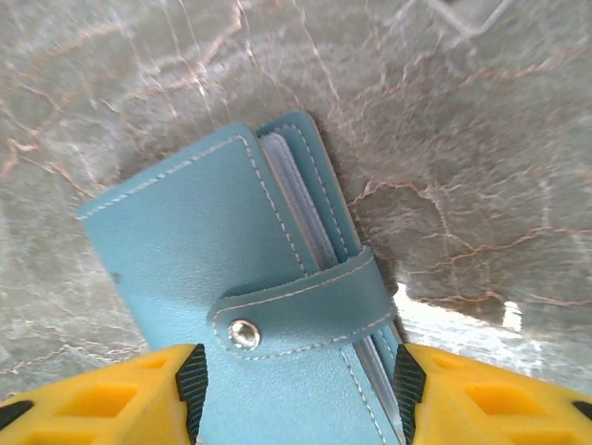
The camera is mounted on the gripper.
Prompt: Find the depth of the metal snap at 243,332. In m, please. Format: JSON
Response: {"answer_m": 0.104}

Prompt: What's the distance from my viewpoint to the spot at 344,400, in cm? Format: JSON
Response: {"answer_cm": 11.1}

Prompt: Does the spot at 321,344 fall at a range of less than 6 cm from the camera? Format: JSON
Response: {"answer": false}

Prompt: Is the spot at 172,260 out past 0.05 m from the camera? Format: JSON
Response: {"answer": true}

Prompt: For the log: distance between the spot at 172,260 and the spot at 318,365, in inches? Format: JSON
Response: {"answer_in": 2.0}

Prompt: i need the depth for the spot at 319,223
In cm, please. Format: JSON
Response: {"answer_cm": 10.0}

